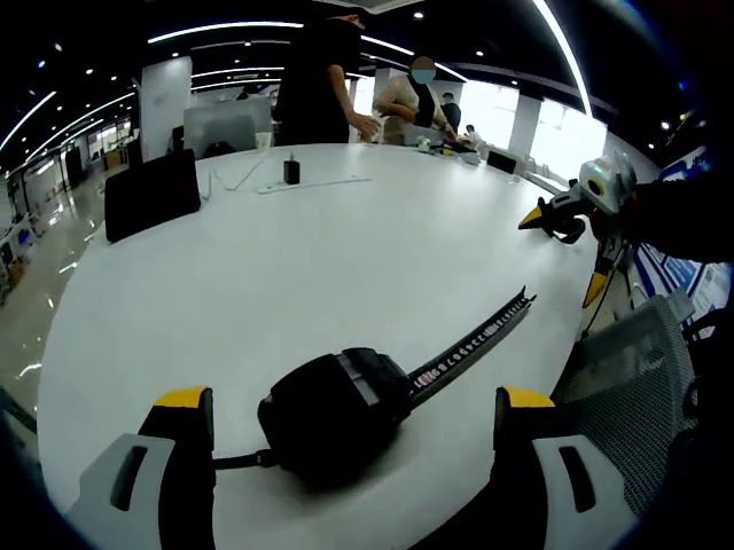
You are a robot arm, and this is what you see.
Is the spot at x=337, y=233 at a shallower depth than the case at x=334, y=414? No
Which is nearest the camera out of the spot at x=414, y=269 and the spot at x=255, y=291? The spot at x=255, y=291
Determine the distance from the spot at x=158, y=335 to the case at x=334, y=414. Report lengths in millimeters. 217 mm
